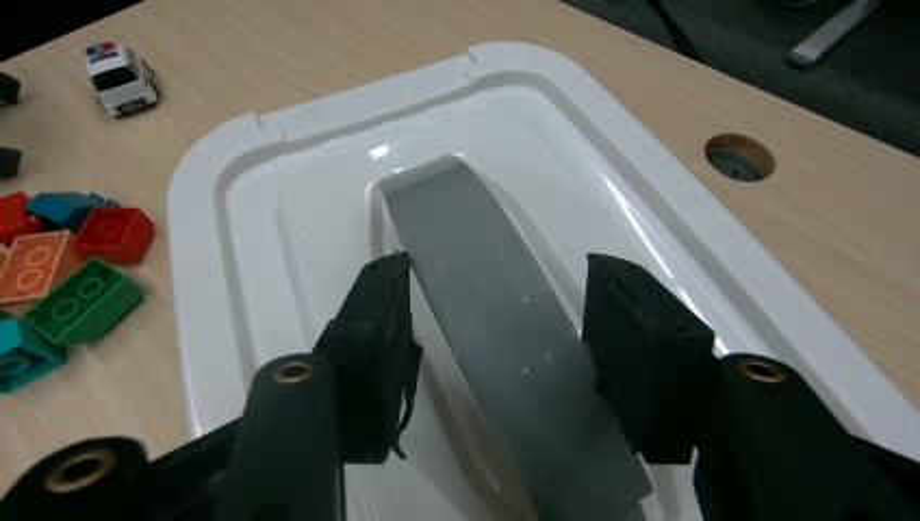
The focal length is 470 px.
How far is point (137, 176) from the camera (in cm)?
34.9
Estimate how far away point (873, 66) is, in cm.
138.6
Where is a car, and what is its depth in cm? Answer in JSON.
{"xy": [122, 79], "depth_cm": 37.0}
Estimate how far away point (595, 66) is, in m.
0.411
